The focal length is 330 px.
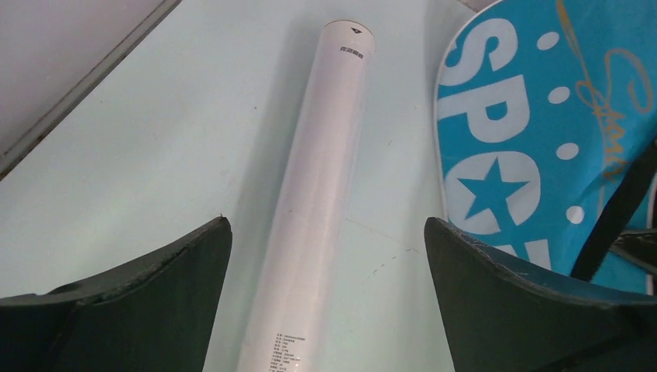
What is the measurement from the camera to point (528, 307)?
2.77 inches

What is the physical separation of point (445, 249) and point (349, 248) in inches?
9.15

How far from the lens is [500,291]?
82 mm

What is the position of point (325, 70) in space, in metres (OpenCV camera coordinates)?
(-0.006, -0.118, 0.340)

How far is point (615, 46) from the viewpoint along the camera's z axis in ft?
1.023

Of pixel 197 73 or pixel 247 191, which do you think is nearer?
pixel 247 191

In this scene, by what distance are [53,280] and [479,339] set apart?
1.093 ft

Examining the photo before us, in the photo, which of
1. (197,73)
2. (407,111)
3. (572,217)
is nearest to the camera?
(572,217)

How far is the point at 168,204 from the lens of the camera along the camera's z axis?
12.50 inches

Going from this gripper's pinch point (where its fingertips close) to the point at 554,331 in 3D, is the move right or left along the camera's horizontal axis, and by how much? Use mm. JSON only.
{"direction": "right", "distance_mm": 45}

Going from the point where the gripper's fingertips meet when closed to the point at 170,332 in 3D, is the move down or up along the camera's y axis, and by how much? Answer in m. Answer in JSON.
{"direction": "down", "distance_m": 0.024}

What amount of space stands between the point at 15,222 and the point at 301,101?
29.0cm

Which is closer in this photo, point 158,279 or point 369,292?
point 158,279

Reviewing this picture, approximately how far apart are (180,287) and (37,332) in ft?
0.161

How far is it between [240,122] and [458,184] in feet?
0.851

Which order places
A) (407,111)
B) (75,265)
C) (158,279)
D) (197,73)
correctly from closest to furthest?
(158,279) → (75,265) → (197,73) → (407,111)

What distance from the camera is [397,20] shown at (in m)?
0.469

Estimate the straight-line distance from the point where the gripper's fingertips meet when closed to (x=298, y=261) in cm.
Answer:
13.5

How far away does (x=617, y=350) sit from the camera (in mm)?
52

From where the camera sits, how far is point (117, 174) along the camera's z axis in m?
0.314

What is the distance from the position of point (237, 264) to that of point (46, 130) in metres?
0.220

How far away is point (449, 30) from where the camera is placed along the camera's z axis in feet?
1.613

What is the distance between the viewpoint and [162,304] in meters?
0.090

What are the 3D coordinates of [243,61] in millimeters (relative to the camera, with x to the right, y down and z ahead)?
(-101, -145, 385)

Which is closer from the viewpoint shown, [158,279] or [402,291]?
[158,279]

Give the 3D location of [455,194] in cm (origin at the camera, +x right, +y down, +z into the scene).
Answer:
(14.7, 0.8, 39.1)

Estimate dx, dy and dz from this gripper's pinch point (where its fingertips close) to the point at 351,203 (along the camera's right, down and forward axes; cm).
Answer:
(2.5, 0.0, 21.6)
